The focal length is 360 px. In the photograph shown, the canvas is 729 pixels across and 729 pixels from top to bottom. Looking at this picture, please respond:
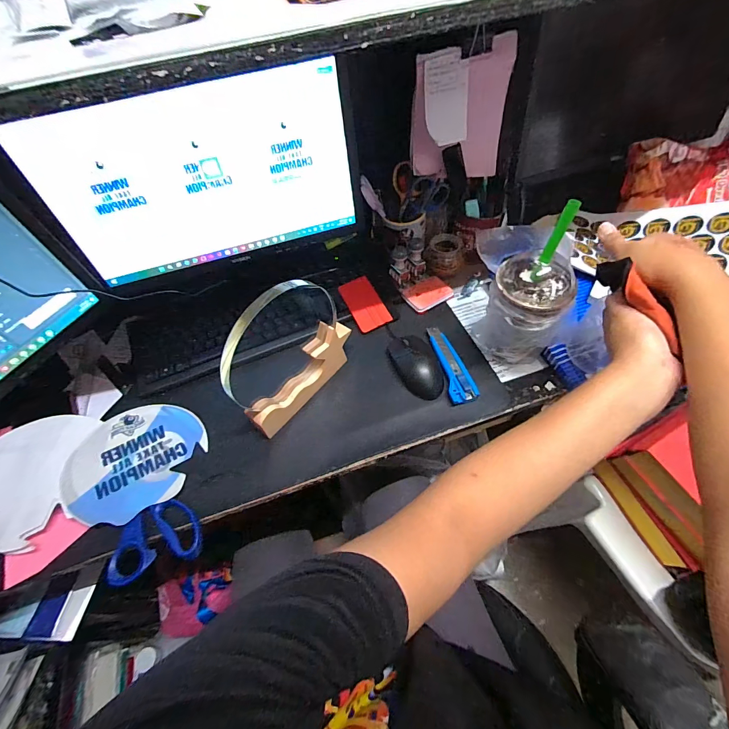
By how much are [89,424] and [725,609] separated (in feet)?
2.33

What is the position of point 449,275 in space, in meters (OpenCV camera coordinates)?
(0.157, -0.164, 0.658)

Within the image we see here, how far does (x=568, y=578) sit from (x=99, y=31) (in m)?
1.29

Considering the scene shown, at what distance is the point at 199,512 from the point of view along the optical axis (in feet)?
1.50

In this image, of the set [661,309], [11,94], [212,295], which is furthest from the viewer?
[212,295]

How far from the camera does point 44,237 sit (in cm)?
48.2

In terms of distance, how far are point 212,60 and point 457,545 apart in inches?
15.93

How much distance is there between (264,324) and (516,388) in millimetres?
411

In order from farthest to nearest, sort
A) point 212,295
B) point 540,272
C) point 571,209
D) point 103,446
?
point 212,295 > point 103,446 > point 540,272 > point 571,209

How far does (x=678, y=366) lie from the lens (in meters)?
0.32

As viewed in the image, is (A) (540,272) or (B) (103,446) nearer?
(A) (540,272)

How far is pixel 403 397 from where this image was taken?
52.6cm

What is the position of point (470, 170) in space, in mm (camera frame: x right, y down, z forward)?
(169, -311, 571)

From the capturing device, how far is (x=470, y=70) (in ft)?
1.55

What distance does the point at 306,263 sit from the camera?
650 mm

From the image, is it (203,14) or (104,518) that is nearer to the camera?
(203,14)

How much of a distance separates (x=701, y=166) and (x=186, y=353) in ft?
3.06

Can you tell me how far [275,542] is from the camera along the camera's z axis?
2.290 feet

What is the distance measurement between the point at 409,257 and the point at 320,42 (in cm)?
40.0

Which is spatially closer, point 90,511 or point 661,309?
point 661,309

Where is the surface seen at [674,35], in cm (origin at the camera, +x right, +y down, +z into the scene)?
(60.0, -63.8, 69.2)

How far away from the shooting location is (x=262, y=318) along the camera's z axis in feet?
1.95

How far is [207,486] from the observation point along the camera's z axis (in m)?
0.48
